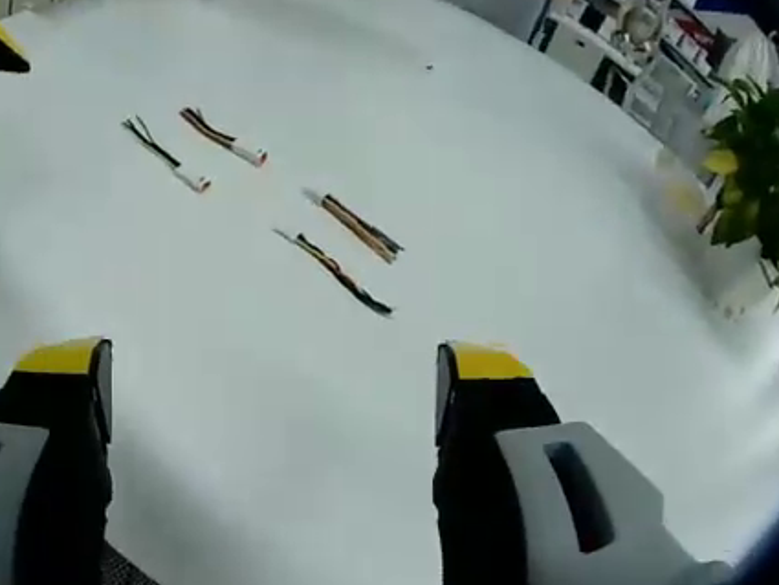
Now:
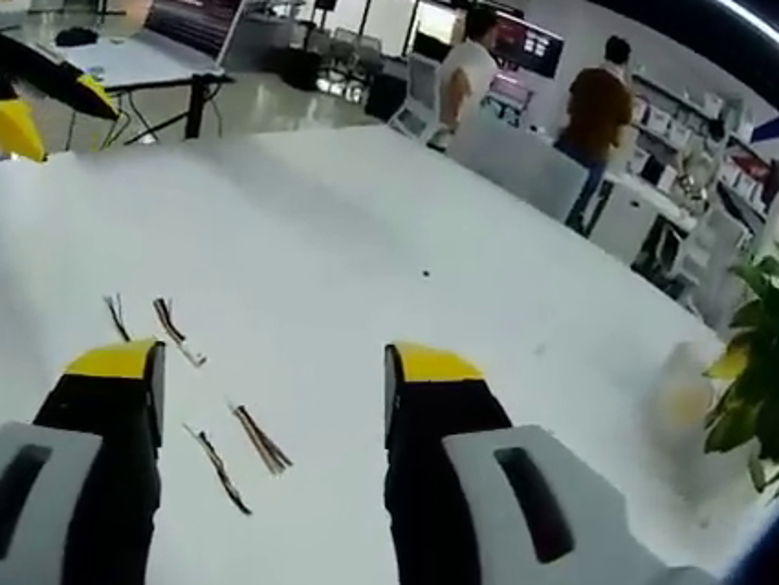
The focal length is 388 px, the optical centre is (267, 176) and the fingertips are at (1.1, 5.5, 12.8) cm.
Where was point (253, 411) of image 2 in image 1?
[339, 198]
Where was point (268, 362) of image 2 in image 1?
[330, 148]
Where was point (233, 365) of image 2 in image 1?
[302, 157]
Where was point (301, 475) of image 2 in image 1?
[416, 256]
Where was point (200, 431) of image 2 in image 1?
[297, 234]
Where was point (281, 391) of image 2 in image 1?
[356, 174]
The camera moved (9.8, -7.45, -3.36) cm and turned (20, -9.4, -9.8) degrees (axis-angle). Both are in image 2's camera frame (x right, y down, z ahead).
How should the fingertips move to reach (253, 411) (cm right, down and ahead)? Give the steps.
Match in image 1: (339, 198)
Lens distortion: large, but it mostly cancels out here
Corrected for the turn = (339, 198) rotated by (-20, 9.4, 9.8) degrees = (400, 367)
Shift in x = 400 - 253 = 147 px
Pixels from centre = 400 - 267 = 133 px
Depth = (focal length × move right - pixels from centre × move ahead) / shift = (388 × 9.8 - 133 × (-3.36)) / 147 = (3802.4 - (-446.88)) / 147 = 4249.28 / 147 = 28.9 cm
Right of the camera ≈ -1.2 cm
Down from the camera ≈ 20.1 cm
From the fingertips = (right, down, depth) - fingertips = (-1.2, 20.1, 28.9) - (1.1, 5.5, 12.8) = (-2.3, 14.6, 16.1) cm
Between the fingers? no
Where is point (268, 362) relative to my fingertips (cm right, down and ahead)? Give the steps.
Match in image 1: (330, 148)
Lens distortion: large, but it mostly cancels out here
Corrected for the turn = (330, 148) rotated by (-20, 9.4, 9.8) degrees = (394, 306)
Shift in x = 394 - 268 = 126 px
Pixels from centre = 394 - 267 = 127 px
Depth = (focal length × move right - pixels from centre × move ahead) / shift = (388 × 9.8 - 127 × (-3.36)) / 126 = (3802.4 - (-426.72)) / 126 = 4229.12 / 126 = 33.6 cm
Right of the camera ≈ 0.1 cm
Down from the camera ≈ 17.5 cm
From the fingertips = (right, down, depth) - fingertips = (0.1, 17.5, 33.6) - (1.1, 5.5, 12.8) = (-1.0, 12.0, 20.8) cm
Between the fingers? no
